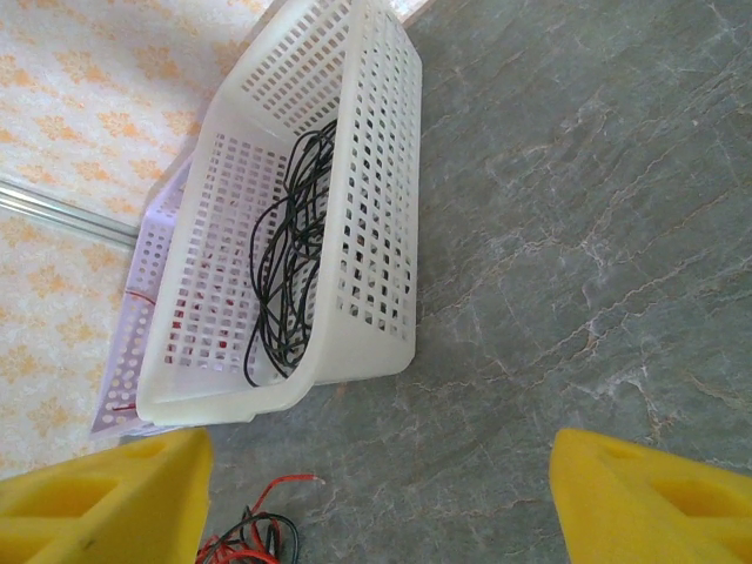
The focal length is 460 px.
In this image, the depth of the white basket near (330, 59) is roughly 42.6 centimeters.
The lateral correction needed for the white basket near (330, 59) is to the left.
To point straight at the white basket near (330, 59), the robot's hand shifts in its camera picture up.
